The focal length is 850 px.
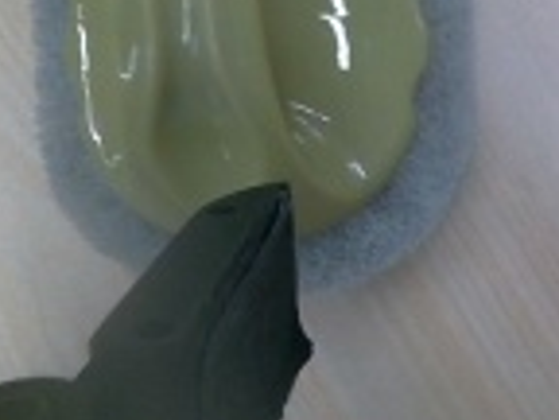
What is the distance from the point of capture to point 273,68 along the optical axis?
5.51 inches

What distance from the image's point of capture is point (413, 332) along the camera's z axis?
0.173 meters

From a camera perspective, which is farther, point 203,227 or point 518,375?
point 518,375

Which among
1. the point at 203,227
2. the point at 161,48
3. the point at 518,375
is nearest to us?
the point at 203,227

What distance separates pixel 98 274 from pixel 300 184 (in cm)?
6.1

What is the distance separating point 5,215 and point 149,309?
116 mm

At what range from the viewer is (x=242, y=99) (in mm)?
137

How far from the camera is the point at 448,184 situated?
149 millimetres

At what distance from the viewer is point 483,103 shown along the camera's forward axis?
166 mm

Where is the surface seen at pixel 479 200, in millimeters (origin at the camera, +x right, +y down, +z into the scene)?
(41, -2, 168)

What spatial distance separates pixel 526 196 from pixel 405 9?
48 millimetres

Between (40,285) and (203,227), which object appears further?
(40,285)

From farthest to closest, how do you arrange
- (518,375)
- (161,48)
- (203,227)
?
(518,375)
(161,48)
(203,227)

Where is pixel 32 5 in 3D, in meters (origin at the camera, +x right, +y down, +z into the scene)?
(-0.047, -0.041, 0.181)

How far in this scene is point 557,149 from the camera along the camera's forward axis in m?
0.163

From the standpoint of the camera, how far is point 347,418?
0.177 m

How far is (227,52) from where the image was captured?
136 millimetres

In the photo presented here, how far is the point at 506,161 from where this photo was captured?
0.166m

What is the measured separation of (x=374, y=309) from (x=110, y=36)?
0.074 metres

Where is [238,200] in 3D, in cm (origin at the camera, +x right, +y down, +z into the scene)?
(-0.4, -0.1, 10.1)

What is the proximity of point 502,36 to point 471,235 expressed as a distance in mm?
41

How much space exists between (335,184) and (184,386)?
7.5 cm

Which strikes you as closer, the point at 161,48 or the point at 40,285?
the point at 161,48
